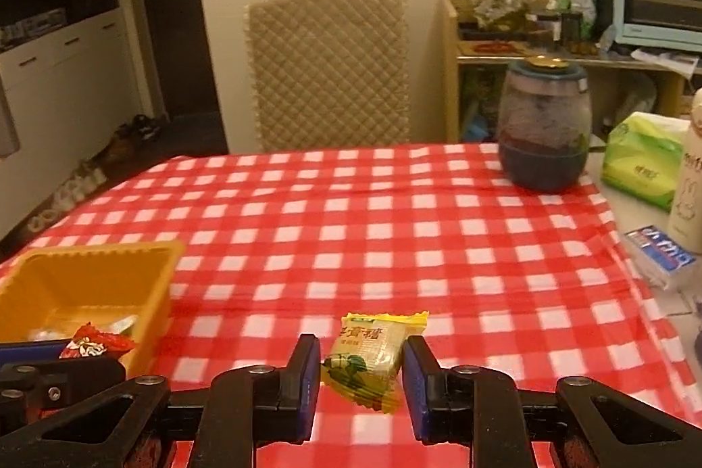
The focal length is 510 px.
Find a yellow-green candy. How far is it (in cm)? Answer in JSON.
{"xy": [369, 358], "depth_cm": 14.2}
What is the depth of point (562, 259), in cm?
52.2
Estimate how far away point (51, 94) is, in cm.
230.3
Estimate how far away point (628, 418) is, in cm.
7.5
